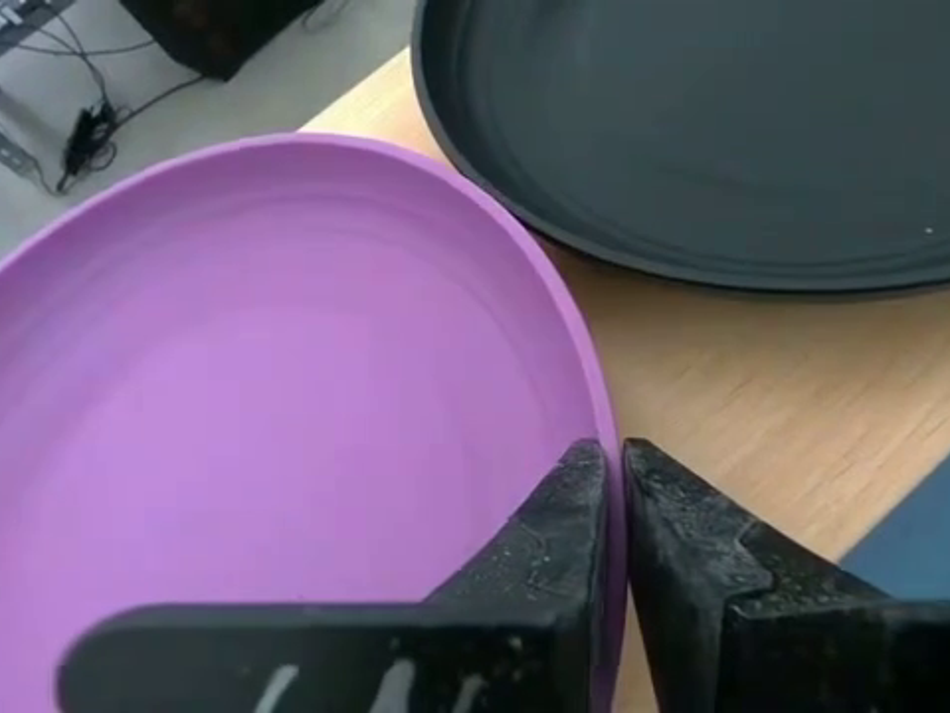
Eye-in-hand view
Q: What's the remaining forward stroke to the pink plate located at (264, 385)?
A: 5.1 centimeters
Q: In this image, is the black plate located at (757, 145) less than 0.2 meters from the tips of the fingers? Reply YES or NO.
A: YES
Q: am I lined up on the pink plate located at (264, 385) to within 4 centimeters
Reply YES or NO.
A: NO
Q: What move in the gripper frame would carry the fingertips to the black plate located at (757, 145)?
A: right 3.6 centimeters; up 5.2 centimeters; forward 6.4 centimeters
